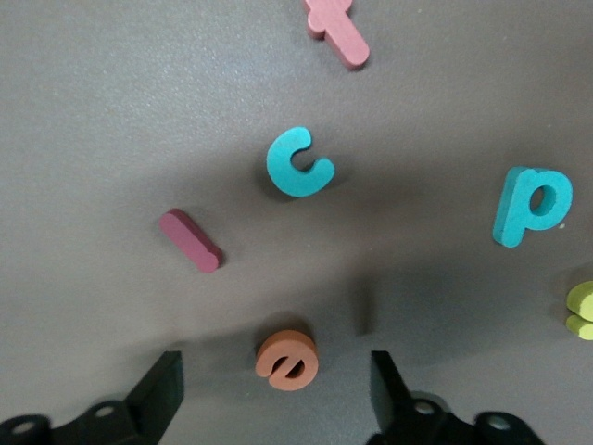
**Farther one, the surface at (407, 69) or the surface at (351, 385)?**
The surface at (351, 385)

**the depth at the surface at (229, 220)? I need it in mm.**
141 millimetres

**Is the surface at (304, 121) more distant from the camera than 300 millimetres?**
Nope

**Can you estimate how far the surface at (168, 394) is from the surface at (351, 385)? I need it in mm.**
79 millimetres

**is the surface at (371, 329) further away than 100 millimetres from cam**
Yep

**For the log: distance between the surface at (371, 329) and the surface at (304, 121)? I need it in mm.**
91 millimetres

